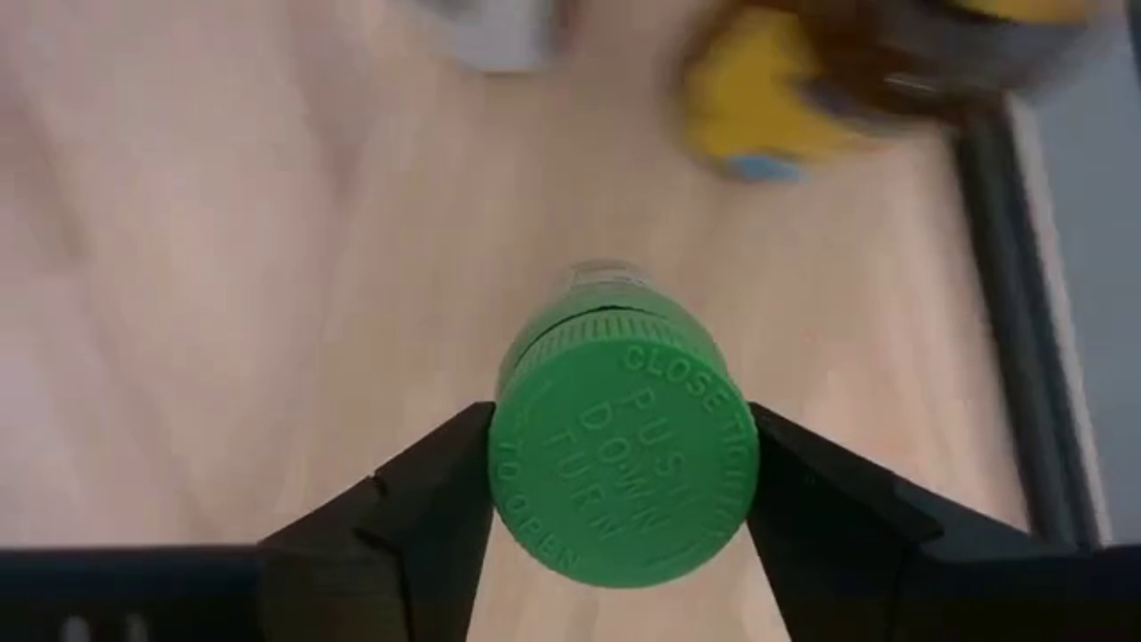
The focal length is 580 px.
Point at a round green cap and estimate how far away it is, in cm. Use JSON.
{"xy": [624, 434], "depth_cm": 8.6}
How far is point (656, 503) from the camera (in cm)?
8.8
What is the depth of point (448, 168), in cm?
21.5
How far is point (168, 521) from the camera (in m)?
0.270
